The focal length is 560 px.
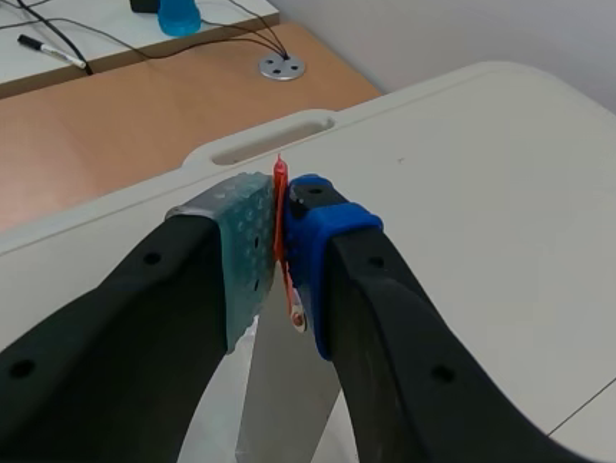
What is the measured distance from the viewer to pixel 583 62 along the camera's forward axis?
0.552m

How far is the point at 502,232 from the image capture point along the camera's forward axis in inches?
14.82

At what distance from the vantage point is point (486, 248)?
36.7cm

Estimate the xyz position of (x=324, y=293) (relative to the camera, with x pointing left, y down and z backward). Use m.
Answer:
(-0.003, 0.011, -0.107)

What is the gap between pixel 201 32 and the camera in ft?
3.025

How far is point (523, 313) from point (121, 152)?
1.872ft

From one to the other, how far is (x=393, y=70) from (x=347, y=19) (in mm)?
120

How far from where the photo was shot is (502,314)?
33.5 cm

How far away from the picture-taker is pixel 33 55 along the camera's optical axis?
0.858 meters

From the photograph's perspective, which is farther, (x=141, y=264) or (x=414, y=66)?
(x=414, y=66)

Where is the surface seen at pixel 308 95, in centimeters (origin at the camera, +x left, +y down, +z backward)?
(-0.1, -20.5, -83.5)

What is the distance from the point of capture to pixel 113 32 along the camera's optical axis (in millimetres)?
909

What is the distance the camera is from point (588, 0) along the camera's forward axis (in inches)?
20.35

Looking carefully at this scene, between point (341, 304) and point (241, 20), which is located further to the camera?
point (241, 20)

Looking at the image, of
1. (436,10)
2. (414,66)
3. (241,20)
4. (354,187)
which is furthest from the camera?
(241,20)

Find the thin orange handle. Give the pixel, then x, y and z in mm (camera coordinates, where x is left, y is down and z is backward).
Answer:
[280, 208], at (6, -5, -128)

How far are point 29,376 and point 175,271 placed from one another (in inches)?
1.04
